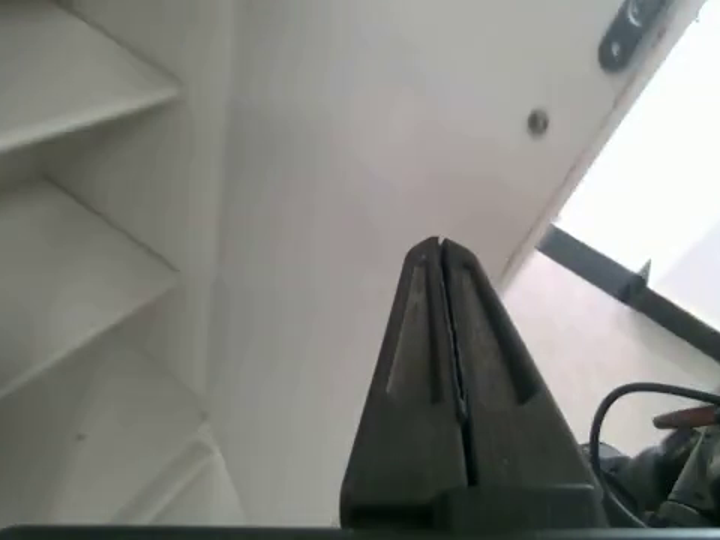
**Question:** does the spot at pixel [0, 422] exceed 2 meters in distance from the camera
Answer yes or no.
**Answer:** no

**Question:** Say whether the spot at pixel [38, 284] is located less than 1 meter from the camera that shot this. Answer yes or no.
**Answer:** yes

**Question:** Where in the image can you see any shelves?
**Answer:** [42, 285]

